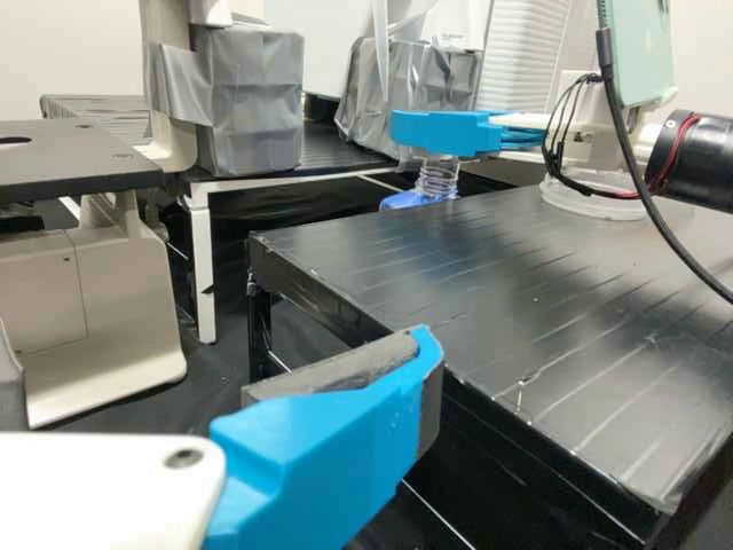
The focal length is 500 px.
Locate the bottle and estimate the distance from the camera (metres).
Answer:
(435, 178), 0.435 metres

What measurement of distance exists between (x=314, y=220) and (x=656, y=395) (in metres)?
0.613

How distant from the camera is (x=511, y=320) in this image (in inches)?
9.38

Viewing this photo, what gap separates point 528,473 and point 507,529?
34 mm

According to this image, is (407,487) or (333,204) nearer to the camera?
(407,487)

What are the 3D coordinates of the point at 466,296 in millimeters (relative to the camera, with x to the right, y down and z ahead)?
(51, 11, 257)

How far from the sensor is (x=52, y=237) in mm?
345

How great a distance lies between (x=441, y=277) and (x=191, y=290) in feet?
0.838

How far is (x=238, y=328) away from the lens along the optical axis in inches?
19.05

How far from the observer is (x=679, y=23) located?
657mm

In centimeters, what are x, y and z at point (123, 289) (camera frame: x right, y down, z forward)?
(-17.8, 1.0, 36.8)

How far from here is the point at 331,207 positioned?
2.701ft

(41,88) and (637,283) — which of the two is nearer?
(637,283)

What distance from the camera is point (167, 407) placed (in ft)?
1.246

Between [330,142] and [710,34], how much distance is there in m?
0.509

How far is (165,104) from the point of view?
1.213 ft

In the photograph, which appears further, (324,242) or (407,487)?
(324,242)

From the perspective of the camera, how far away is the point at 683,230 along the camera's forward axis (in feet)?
1.293
